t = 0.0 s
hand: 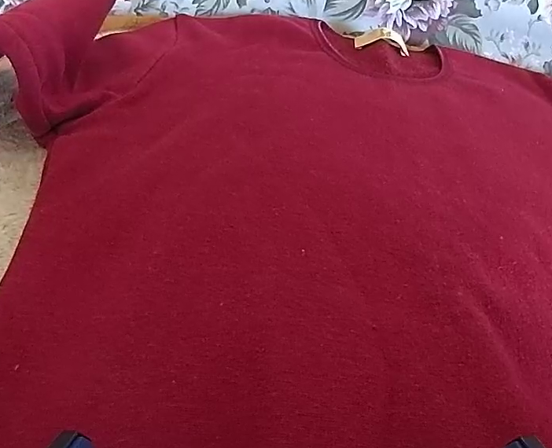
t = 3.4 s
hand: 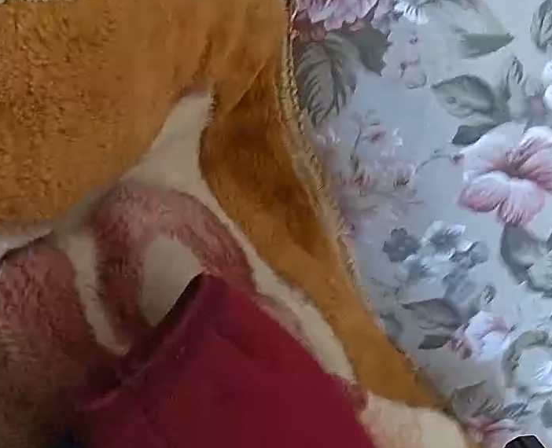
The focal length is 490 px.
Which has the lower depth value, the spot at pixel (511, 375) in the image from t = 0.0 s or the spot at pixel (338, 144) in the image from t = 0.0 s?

The spot at pixel (511, 375) in the image from t = 0.0 s.

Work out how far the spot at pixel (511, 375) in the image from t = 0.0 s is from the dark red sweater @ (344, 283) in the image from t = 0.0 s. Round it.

7 cm.

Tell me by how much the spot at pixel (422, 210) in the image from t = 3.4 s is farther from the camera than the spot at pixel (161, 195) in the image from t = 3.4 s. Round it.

9 cm.

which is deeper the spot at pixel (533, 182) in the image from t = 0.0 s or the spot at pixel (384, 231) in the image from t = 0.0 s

The spot at pixel (533, 182) in the image from t = 0.0 s.

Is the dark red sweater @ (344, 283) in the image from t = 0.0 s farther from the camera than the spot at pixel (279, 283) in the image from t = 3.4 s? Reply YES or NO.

NO.

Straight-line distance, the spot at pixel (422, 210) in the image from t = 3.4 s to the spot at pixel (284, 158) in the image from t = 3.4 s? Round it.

8 cm.

